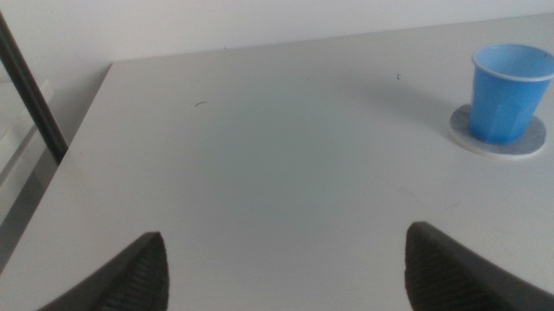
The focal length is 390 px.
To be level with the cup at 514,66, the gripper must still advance 0.280 meters.
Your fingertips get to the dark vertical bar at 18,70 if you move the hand 0.262 meters left, 0.012 meters up and 0.298 meters forward.
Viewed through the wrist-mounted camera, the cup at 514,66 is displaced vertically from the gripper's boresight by 0.018 meters up.
